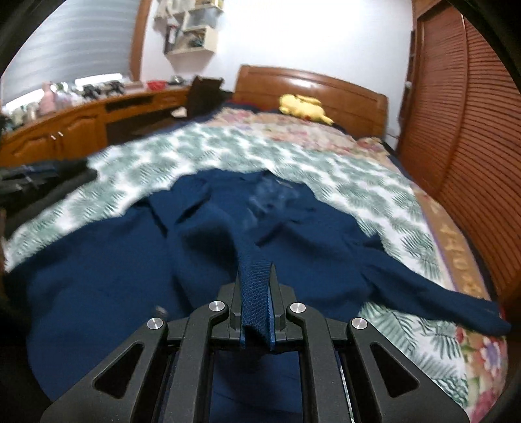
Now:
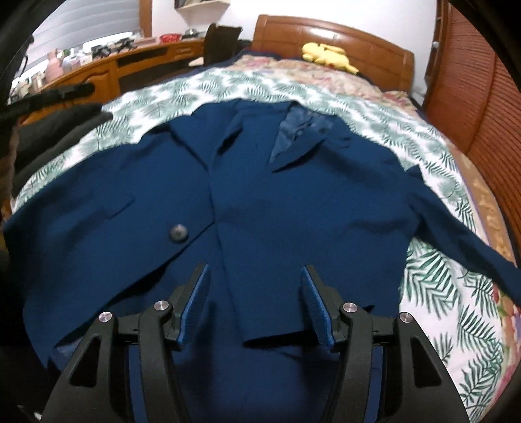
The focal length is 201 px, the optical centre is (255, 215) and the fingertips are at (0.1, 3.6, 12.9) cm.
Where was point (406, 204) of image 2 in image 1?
[360, 274]
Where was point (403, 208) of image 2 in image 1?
[357, 278]
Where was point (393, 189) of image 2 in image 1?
[350, 260]
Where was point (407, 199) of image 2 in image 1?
[361, 270]
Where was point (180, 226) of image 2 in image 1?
[160, 307]
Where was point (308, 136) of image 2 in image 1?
[274, 210]
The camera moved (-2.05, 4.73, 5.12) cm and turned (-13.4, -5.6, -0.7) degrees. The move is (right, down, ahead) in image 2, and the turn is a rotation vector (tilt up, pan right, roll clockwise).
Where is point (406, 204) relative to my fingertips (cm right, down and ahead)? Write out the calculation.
In image 1: (360, 274)
Lens distortion: too large to triangulate
Estimated depth ≈ 21.8 cm
Right of the camera ≈ 20.7 cm
Down from the camera ≈ -1.6 cm
From the fingertips = (right, down, depth) − fingertips = (20.7, -1.6, 21.8) − (0.1, 3.6, 12.9) = (20.6, -5.2, 8.9) cm
Between the fingers? no
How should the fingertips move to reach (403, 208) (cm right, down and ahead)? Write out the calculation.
In image 1: (357, 278)
Lens distortion: too large to triangulate
Estimated depth ≈ 21.4 cm
Right of the camera ≈ 19.7 cm
Down from the camera ≈ -1.0 cm
From the fingertips = (right, down, depth) − fingertips = (19.7, -1.0, 21.4) − (0.1, 3.6, 12.9) = (19.6, -4.6, 8.5) cm
Between the fingers? no
